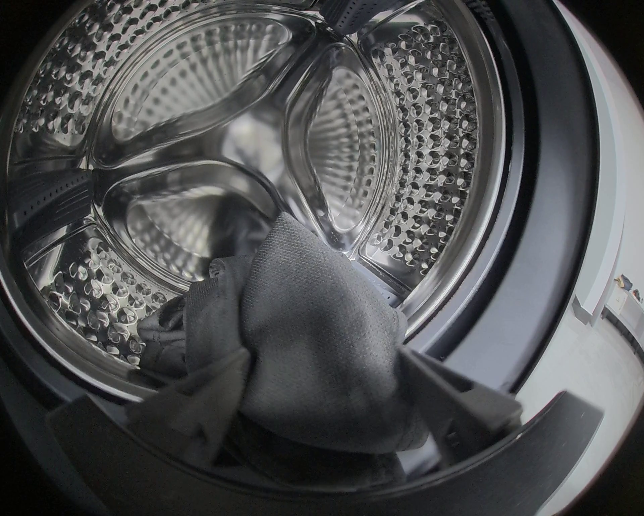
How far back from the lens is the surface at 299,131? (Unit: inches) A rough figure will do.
About 8 in.
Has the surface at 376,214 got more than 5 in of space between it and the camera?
yes
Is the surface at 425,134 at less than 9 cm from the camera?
no
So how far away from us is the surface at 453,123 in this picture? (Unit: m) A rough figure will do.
Depth: 0.16 m.
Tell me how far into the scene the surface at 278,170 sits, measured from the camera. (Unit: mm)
Roughly 212 mm from the viewpoint.
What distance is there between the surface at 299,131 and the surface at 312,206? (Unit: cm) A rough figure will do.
Just about 11 cm.
